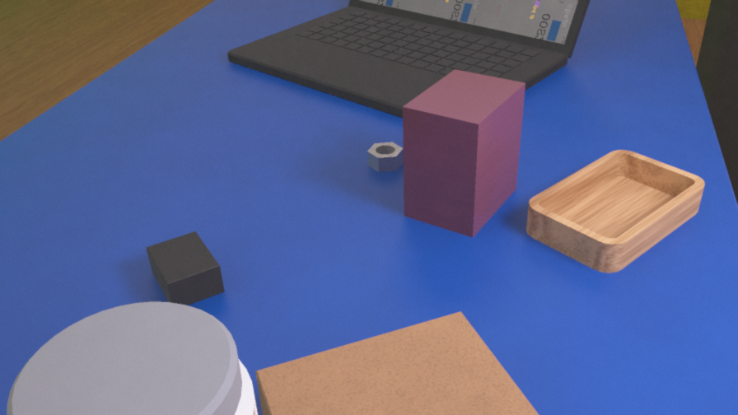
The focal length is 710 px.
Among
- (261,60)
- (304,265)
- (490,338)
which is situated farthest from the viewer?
(261,60)

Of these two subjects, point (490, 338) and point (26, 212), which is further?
point (26, 212)

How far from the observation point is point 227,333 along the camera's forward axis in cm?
23.5

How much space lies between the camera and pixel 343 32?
0.840 m

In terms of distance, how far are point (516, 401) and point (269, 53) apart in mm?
564

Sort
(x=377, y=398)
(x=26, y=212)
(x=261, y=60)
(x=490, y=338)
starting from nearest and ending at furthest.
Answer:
(x=377, y=398) < (x=490, y=338) < (x=26, y=212) < (x=261, y=60)

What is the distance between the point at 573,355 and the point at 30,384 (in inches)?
11.17

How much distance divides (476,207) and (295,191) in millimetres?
151

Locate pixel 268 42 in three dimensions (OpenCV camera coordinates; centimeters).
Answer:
(-11.6, -19.2, 82.2)

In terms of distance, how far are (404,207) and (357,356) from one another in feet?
0.617

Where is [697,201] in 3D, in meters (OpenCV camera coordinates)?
(0.233, -0.004, 0.502)

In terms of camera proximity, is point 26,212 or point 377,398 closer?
point 377,398

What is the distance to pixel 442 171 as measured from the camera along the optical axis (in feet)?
1.584

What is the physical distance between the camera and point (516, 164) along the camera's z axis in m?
0.533

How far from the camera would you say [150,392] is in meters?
0.214

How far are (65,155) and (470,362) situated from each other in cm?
44.2

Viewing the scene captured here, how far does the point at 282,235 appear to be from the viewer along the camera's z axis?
0.507 meters

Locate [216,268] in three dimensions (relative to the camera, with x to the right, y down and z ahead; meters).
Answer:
(-0.096, 0.038, 0.443)

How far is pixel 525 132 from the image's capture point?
2.065ft

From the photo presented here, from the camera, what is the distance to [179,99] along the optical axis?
0.721 m

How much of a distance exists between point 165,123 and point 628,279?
0.439 m

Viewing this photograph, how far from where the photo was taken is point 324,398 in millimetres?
325

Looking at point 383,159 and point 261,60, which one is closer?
point 383,159
